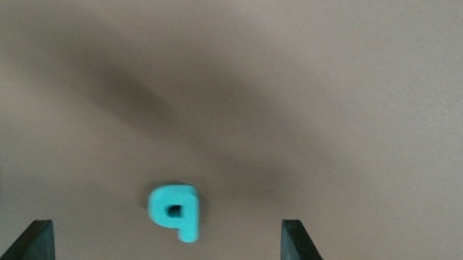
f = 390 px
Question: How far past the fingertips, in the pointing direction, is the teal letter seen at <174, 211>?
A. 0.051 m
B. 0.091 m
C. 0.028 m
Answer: A. 0.051 m

